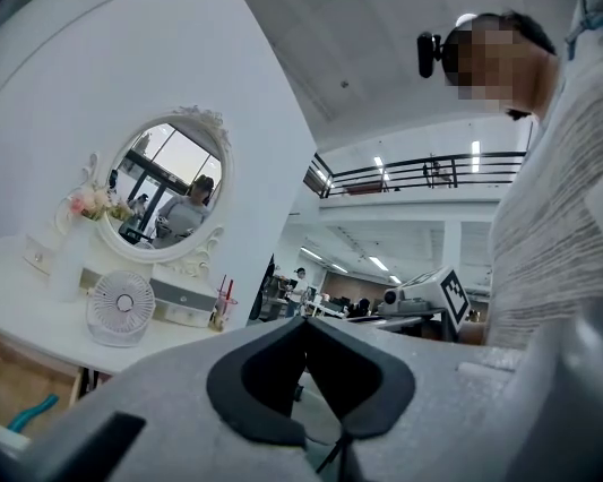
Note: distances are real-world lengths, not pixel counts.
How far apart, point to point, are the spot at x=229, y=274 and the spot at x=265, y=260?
226 millimetres
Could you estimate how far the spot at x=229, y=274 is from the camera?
814 millimetres
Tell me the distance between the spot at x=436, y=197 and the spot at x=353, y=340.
2809 millimetres
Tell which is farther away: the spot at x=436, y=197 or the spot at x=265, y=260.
the spot at x=436, y=197
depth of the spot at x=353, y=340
77 millimetres
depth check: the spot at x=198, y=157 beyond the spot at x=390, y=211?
no
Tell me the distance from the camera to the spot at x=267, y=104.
848 millimetres
